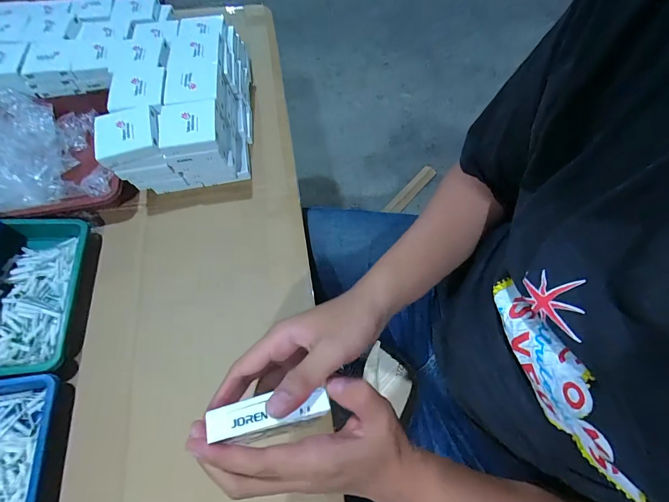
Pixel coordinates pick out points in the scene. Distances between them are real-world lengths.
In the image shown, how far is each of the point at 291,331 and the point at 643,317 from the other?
0.777 ft

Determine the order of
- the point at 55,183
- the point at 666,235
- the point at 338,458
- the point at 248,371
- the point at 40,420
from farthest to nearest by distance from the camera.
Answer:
the point at 55,183
the point at 40,420
the point at 248,371
the point at 338,458
the point at 666,235

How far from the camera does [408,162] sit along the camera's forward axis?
154.8 cm

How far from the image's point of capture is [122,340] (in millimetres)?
522

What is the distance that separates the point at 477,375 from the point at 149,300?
0.485 metres

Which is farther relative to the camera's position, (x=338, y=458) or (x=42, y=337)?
(x=42, y=337)

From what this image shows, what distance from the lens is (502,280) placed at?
0.333 m

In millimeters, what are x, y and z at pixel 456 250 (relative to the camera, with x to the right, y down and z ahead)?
(140, 0, 382)

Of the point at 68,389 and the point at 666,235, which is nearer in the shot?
the point at 666,235

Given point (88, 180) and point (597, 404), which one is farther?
point (88, 180)

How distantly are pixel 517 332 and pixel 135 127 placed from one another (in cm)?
56.1

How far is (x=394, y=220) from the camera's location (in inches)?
20.80

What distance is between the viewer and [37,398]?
0.440 meters

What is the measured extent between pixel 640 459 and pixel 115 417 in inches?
23.92

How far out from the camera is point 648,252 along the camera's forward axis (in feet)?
0.655

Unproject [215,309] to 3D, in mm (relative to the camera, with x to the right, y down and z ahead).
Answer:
(-198, 97, 552)

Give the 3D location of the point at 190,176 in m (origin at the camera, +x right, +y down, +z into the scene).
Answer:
(-0.243, -0.125, 0.556)

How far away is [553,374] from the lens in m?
0.240

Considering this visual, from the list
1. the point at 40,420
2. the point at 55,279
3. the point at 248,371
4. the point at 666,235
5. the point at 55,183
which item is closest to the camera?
the point at 666,235

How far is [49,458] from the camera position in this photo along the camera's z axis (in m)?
0.422

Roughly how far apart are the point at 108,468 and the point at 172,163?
45.2 cm

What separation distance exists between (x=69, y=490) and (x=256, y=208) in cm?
46.6

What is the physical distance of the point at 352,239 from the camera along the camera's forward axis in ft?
1.738
